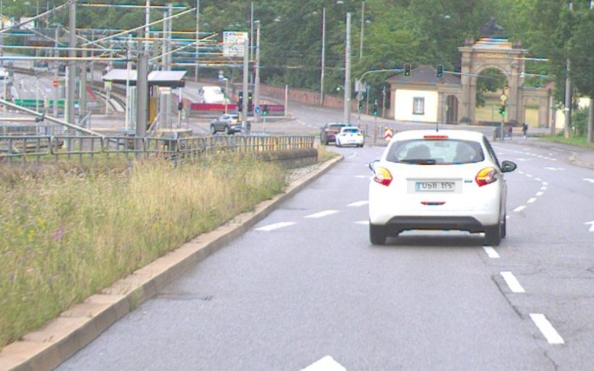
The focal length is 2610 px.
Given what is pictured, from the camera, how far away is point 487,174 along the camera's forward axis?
31958mm

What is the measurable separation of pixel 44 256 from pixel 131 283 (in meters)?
2.08

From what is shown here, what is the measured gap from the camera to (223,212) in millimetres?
33835

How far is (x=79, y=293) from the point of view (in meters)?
19.4

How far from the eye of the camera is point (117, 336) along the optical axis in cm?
1836

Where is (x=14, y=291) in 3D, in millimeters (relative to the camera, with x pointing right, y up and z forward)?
(-1901, -709, 17705)

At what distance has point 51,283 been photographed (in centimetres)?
1752

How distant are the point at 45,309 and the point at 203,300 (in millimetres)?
4689

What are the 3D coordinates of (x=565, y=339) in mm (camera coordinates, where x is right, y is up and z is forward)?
(1919, -1096, 18581)

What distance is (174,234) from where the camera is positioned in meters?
26.6

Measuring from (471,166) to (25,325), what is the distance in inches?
628

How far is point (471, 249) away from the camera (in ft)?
99.1

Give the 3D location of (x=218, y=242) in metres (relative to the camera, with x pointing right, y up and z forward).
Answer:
(-0.87, -0.63, 29.06)

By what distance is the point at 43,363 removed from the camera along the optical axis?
15.0 m

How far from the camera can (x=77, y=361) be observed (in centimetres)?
1657
